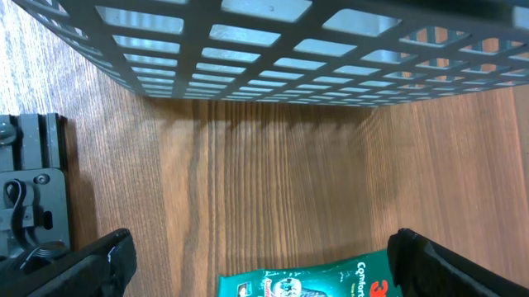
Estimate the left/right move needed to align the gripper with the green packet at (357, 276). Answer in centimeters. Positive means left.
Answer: -12.0
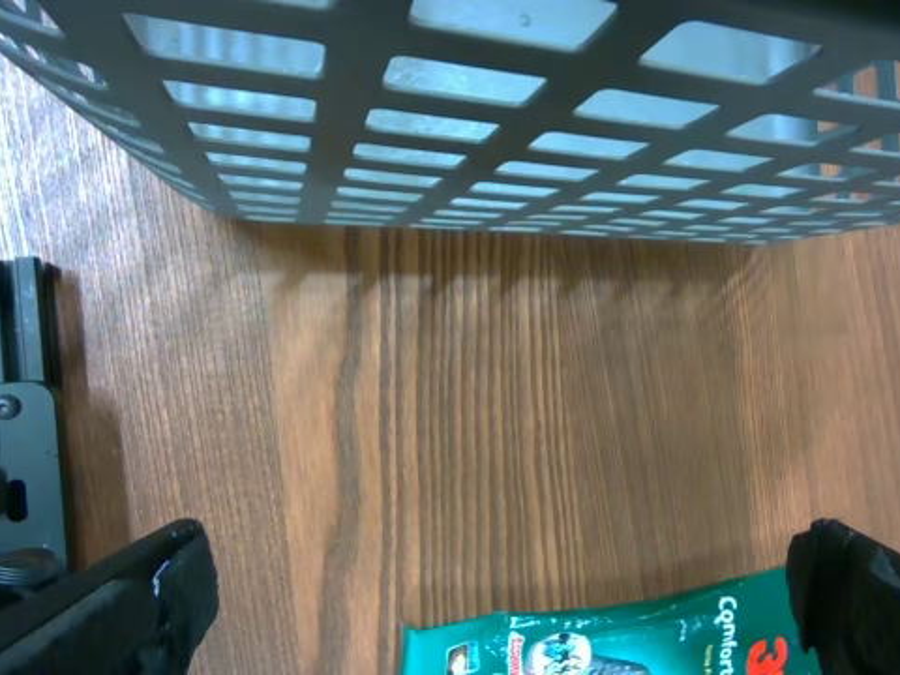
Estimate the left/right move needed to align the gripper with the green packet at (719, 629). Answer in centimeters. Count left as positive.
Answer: -12.0
